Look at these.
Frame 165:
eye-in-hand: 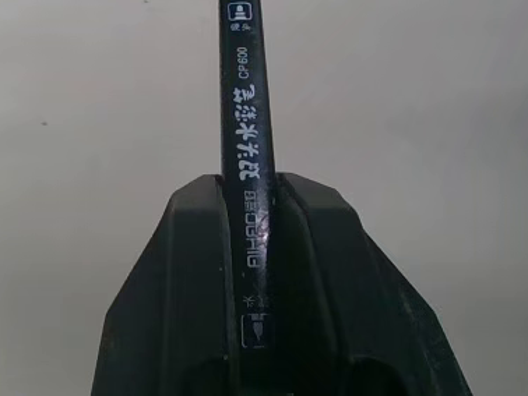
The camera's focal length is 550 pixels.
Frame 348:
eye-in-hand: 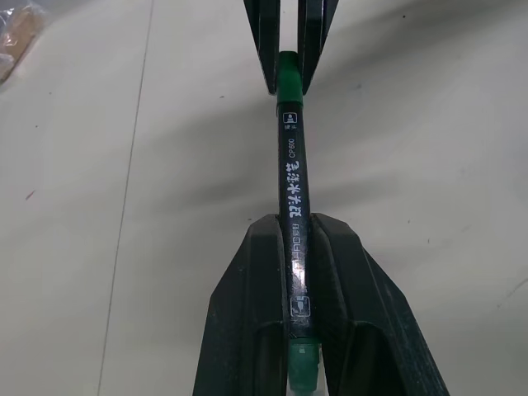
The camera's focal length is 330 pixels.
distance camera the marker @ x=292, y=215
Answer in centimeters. roughly 9.2 cm
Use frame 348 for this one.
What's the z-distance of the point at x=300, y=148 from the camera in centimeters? roughly 10.5 cm
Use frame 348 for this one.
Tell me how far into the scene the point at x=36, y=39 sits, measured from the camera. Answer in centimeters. roughly 45.1 cm
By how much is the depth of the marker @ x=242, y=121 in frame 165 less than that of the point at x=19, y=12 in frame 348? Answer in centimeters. 34.9 cm
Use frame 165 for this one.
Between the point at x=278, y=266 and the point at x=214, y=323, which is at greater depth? the point at x=278, y=266
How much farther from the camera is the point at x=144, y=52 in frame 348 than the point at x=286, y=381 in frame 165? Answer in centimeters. 26.7 cm
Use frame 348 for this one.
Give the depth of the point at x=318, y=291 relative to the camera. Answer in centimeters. roughly 7.7 cm
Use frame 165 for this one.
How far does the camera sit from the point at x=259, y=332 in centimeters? roughly 8.0 cm
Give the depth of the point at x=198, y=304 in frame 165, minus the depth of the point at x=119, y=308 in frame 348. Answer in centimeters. -15.4 cm
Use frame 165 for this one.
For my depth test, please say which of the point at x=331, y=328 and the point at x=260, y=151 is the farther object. the point at x=260, y=151
